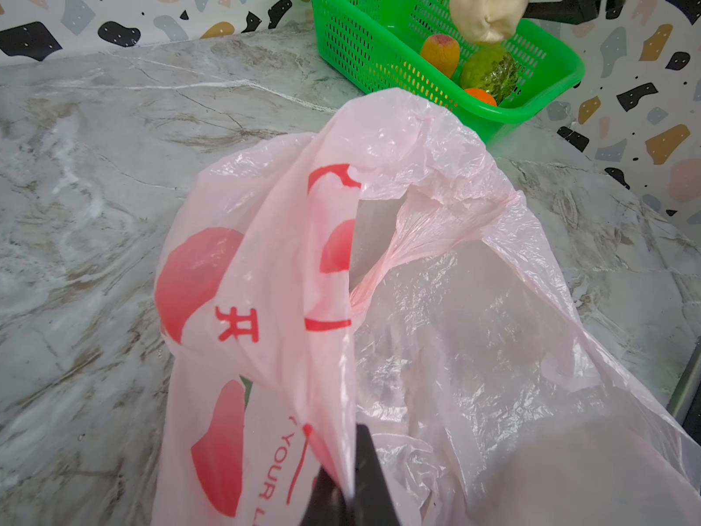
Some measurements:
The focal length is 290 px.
[request] Can you tell how much farther the camera is from the surface at (x=527, y=128) than from the surface at (x=378, y=421)?
[1] 0.41 m
[2] 0.99 m
[3] 0.26 m
[4] 0.64 m
[reply] [3]
[request] How far is the surface at (x=95, y=301) from where the picture was taken?
[1] 0.16 m
[2] 0.36 m
[3] 0.24 m
[4] 0.53 m
[reply] [3]
[request] Which object, the surface at (x=537, y=207) or the surface at (x=61, y=270), has more distance to the camera?
[1] the surface at (x=61, y=270)
[2] the surface at (x=537, y=207)
[reply] [2]
[request] Say the depth of the surface at (x=27, y=186).
[1] 0.28 m
[2] 0.40 m
[reply] [1]
[request] Estimate depth: the surface at (x=382, y=156).
[1] 0.14 m
[2] 0.07 m
[reply] [1]
